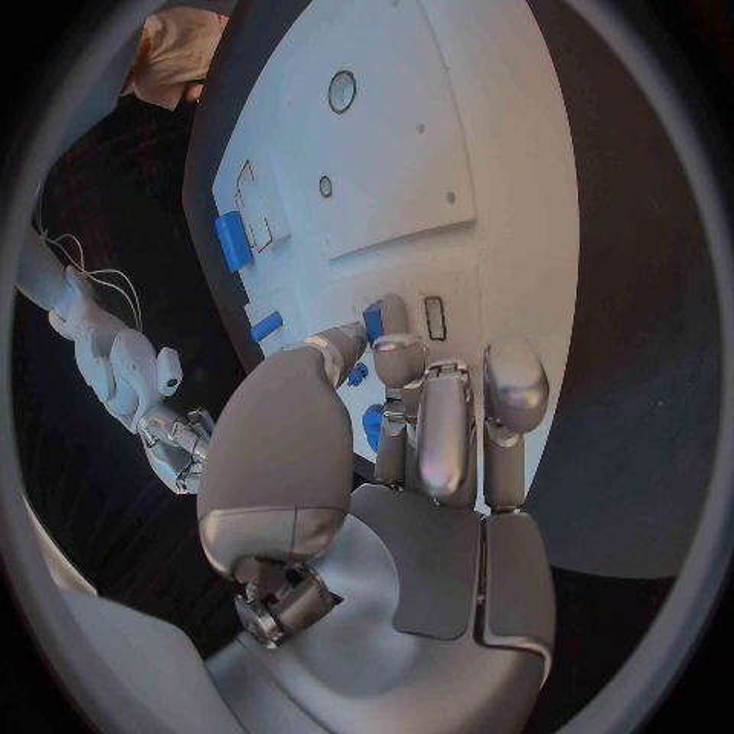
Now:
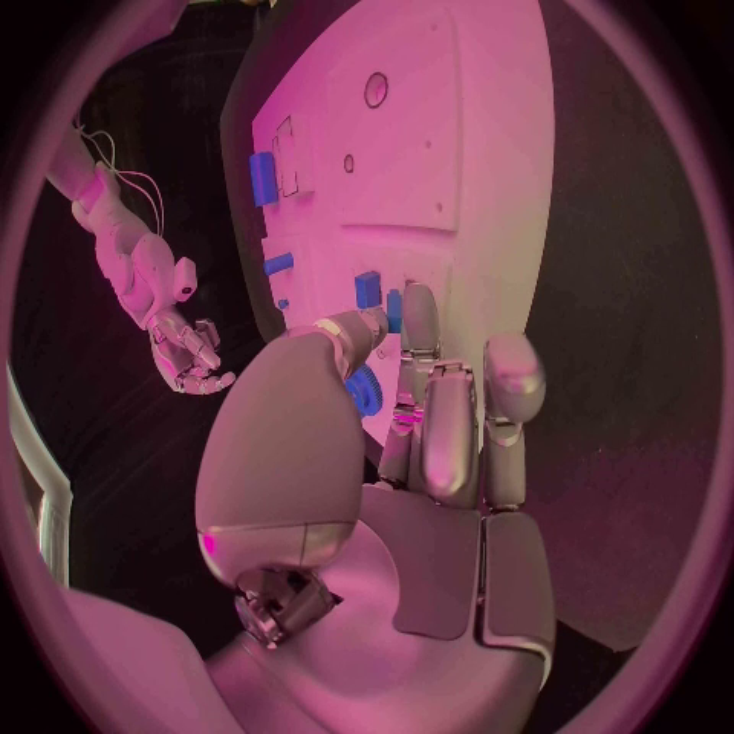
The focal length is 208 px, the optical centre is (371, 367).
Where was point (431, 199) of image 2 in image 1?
[438, 191]
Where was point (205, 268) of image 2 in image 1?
[191, 355]
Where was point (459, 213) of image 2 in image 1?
[474, 198]
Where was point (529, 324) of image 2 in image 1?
[576, 301]
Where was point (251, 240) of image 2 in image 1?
[234, 312]
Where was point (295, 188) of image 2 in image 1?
[269, 238]
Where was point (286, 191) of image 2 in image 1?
[260, 245]
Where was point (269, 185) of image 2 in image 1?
[241, 245]
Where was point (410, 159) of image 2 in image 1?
[401, 153]
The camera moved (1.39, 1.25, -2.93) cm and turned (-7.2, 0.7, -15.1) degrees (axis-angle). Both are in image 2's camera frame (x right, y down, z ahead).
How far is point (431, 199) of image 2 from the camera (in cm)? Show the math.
In image 1: (438, 191)
Lens distortion: too large to triangulate
Estimated depth ~ 10.5 cm
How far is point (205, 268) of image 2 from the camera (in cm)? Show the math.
In image 1: (191, 355)
Lens distortion: too large to triangulate
Estimated depth ~ 60.6 cm
